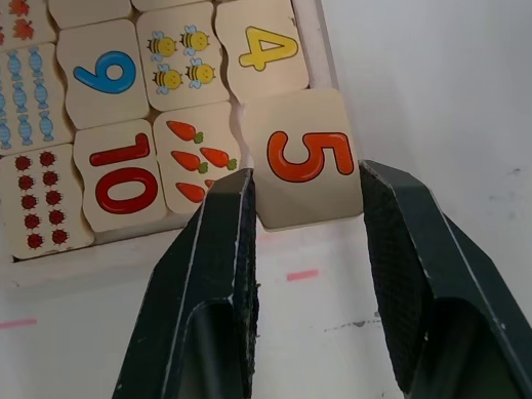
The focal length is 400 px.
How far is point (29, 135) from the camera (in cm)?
13.8
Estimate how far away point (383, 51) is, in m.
0.144
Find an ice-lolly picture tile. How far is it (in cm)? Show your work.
Location: (39, 187)
Opposite edges: (32, 151), (53, 252)
Apparent size = √((53 - 32)² + (252 - 151)²) = 103 px
Physical size ≈ 3.6 cm
Depth = focal length · physical size / apparent size = 400 · 3.6 / 103 = 14.0 cm
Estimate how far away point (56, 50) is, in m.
0.138
